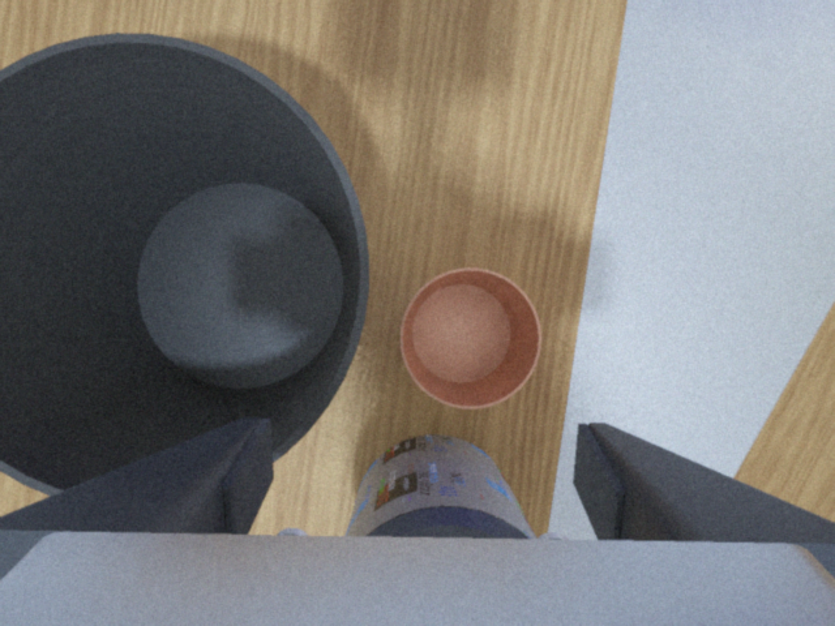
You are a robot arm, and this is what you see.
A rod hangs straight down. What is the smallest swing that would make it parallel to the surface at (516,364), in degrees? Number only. 5
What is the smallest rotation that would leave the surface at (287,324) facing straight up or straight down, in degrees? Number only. 0
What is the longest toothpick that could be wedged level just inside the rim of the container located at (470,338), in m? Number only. 0.05
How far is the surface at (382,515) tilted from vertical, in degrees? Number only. 0
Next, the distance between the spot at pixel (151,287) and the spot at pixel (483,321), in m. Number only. 0.15
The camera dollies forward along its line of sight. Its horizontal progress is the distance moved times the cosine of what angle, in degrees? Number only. 89
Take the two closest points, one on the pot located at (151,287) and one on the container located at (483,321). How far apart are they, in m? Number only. 0.02
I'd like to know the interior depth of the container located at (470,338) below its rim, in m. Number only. 0.04
